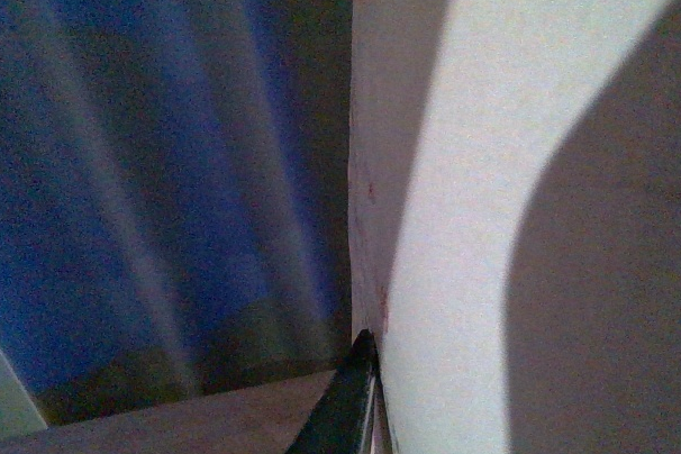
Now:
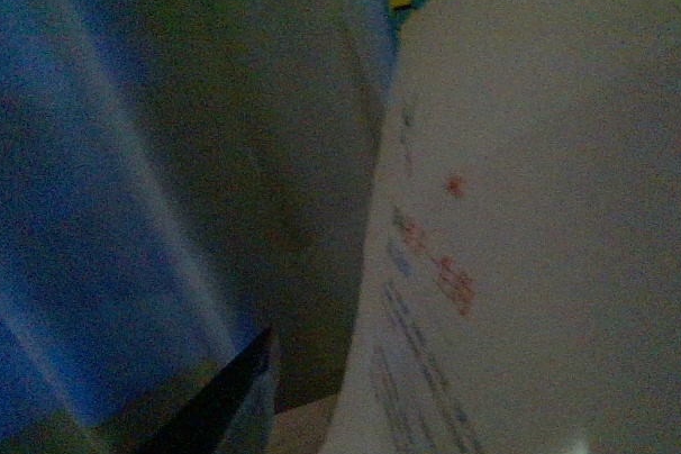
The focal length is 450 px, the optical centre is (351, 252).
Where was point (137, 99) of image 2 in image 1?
[272, 91]
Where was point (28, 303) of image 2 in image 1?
[153, 252]
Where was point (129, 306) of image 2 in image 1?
[234, 263]
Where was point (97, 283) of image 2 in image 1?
[211, 241]
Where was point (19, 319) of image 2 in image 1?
[143, 264]
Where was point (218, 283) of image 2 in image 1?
[311, 253]
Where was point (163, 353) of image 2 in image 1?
[255, 307]
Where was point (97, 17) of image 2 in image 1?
[253, 20]
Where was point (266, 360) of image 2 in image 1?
on the gripper
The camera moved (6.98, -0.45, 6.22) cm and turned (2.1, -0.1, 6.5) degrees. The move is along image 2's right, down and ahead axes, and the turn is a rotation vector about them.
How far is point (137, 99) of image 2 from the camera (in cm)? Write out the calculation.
Match in image 1: (272, 91)
Lens distortion: small
Without the rotation = (272, 91) rotated by (-2.1, 0.1, -6.5) degrees = (257, 119)
Shift in x = 257 - 137 = 120 px
Pixels from centre = 257 - 351 = -94 px
Depth = (focal length × move right - pixels from centre × move ahead) / shift = (450 × 6.98 - (-94) × 6.22) / 120 = (3141 - (-584.68)) / 120 = 3725.68 / 120 = 31.0 cm
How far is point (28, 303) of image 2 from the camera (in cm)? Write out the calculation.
Match in image 1: (153, 252)
Lens distortion: small
Without the rotation = (153, 252) rotated by (-2.1, 0.1, -6.5) degrees = (156, 291)
Shift in x = 156 - 28 = 128 px
Pixels from centre = 156 - 351 = -195 px
Depth = (focal length × move right - pixels from centre × move ahead) / shift = (450 × 6.98 - (-195) × 6.22) / 128 = (3141 - (-1212.9)) / 128 = 4353.9 / 128 = 34.0 cm
